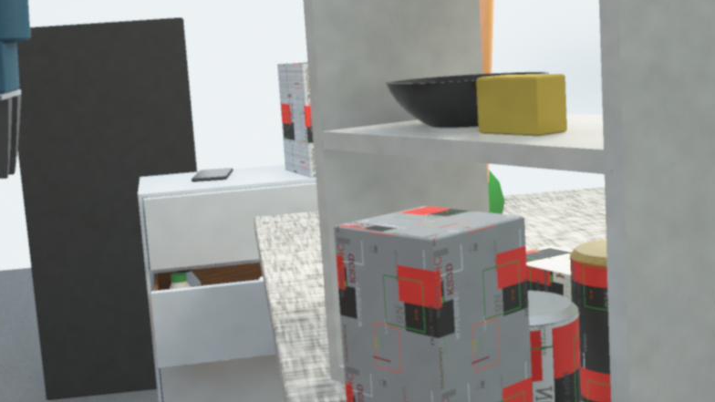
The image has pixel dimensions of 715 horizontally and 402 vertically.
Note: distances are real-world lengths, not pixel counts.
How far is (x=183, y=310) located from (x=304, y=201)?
1.070ft

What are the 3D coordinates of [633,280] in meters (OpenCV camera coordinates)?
(0.153, 0.044, 0.562)

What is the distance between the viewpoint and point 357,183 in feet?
2.729

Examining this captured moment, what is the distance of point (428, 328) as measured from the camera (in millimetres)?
478

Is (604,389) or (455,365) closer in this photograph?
(455,365)

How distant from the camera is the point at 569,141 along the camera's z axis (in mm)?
611

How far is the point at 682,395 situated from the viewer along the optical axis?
1.951 feet

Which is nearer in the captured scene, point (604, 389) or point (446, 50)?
point (604, 389)

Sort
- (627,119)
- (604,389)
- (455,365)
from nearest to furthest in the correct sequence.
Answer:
(455,365), (627,119), (604,389)

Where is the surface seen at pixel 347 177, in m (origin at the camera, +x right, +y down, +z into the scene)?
(-0.009, -0.019, 0.825)

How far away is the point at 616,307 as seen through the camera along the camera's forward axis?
1.864 ft

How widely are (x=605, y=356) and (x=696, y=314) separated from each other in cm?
10.3

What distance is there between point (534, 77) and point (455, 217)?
0.169m

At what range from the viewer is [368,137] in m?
0.753

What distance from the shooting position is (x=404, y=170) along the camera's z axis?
857mm

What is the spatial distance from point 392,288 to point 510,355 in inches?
2.80

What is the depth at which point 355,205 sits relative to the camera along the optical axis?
832mm
